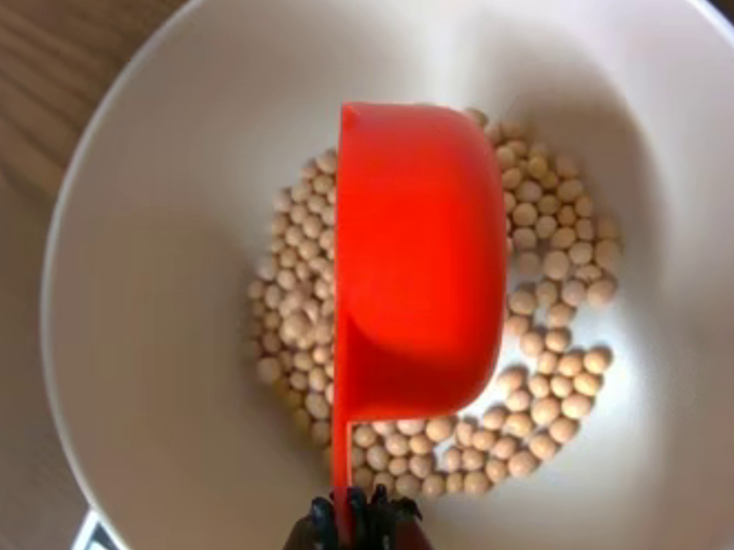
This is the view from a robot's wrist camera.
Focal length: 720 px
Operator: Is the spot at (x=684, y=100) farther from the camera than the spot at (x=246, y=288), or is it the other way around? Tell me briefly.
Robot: Looks like the spot at (x=246, y=288).
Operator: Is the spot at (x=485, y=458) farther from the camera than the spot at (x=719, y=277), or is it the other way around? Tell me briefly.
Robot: Looks like the spot at (x=485, y=458).
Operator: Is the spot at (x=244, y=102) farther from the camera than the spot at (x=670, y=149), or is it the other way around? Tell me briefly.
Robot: Looks like the spot at (x=244, y=102).
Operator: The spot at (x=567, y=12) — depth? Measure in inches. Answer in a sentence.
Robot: It's about 6.7 inches away.
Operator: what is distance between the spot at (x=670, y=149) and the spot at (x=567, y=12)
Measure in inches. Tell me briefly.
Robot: About 1.6 inches.
